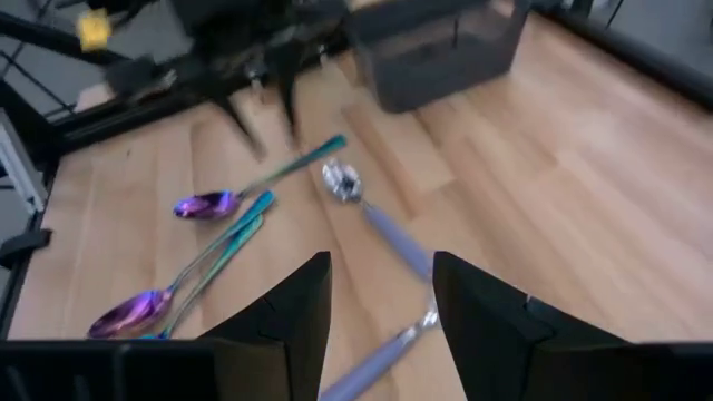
Determine whether the dull lavender handle near (407,246) is within 97mm of the end-effector fingertips. Reply YES or NO.
Answer: NO
The silver spoon near (340,176), relative to the gripper: left side or right side? Reply in plain English.
Answer: The answer is left.
Advance the TCP 400mm along its approach direction: would it remain short of the silver spoon near (340,176)? Reply YES or NO.
Answer: NO
